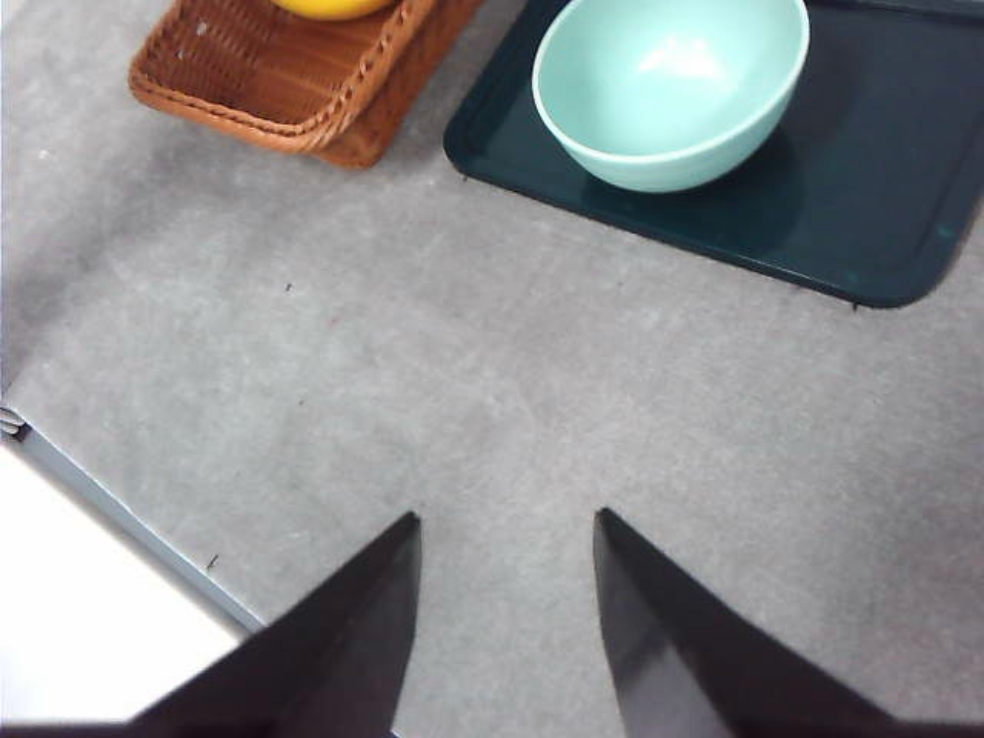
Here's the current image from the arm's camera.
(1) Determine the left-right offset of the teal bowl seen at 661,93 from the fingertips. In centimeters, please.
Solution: Probably 8.2 cm right.
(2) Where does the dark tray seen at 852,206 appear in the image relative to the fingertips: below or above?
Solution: The dark tray seen at 852,206 appears above the fingertips in the image.
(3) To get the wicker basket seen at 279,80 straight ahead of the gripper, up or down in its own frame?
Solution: Move the gripper up.
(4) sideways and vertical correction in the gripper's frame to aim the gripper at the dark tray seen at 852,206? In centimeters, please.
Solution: Shift 15.5 cm right and 2.6 cm up.
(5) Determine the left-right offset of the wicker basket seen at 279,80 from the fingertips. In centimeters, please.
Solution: Probably 15.2 cm left.
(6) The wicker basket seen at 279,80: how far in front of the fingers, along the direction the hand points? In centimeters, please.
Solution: Around 40.5 cm to go.
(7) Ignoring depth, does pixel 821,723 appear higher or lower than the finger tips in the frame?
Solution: Pixel 821,723 is lower in the frame.
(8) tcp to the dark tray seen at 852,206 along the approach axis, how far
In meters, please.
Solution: Approximately 0.212 m.
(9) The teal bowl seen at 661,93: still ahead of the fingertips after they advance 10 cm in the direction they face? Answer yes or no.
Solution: yes
